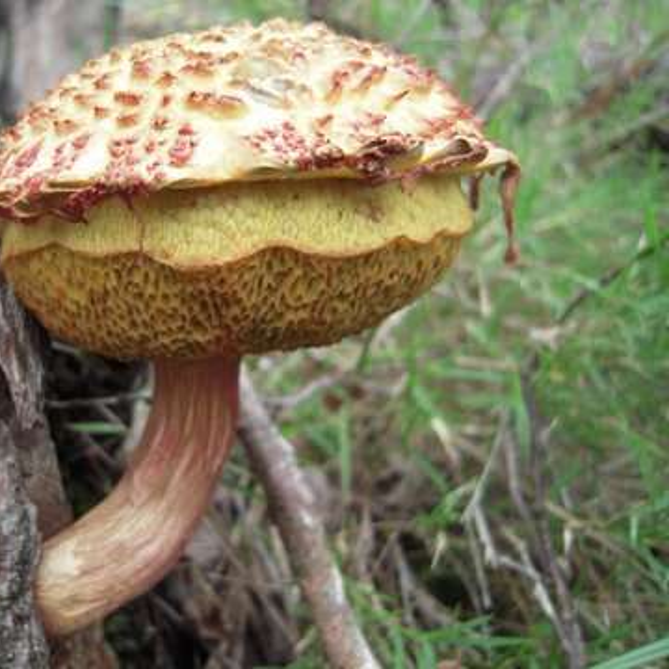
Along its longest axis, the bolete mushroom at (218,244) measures 4.1 inches.
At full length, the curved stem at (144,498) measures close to 2.4 inches.
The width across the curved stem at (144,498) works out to 0.6 inches.
